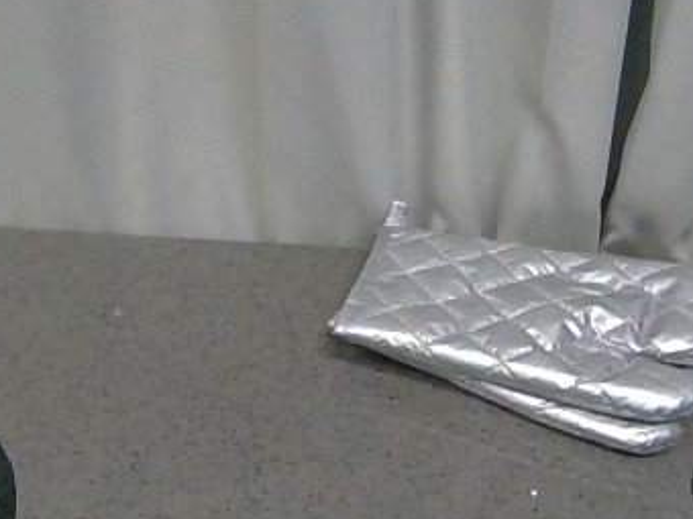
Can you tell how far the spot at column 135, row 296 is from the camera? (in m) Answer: 0.574 meters
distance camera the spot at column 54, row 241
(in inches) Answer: 24.7 inches
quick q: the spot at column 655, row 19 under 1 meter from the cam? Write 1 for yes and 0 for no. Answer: 1
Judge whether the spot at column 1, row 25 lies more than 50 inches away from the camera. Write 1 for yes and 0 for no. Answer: 0
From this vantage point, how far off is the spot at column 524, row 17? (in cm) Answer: 57.7 centimeters
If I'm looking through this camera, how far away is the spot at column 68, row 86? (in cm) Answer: 59.3 centimeters
